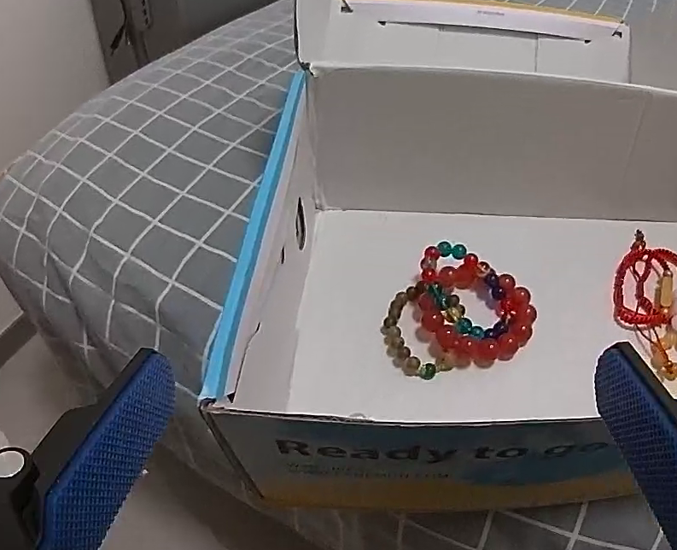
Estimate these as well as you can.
[request] How much distance lies between the surface at (155, 11) and the surface at (518, 471), point to point? [cm]
[reply] 79.3 cm.
[request] Tell me how far into the scene the surface at (580, 463) sits, measured from the camera. [cm]
[reply] 18.3 cm.
[request] distance from camera to the surface at (365, 471)? [cm]
[reply] 19.4 cm.
[request] Of the surface at (155, 11) and the surface at (672, 125), which sits deeper in the scene?
[reply] The surface at (155, 11).
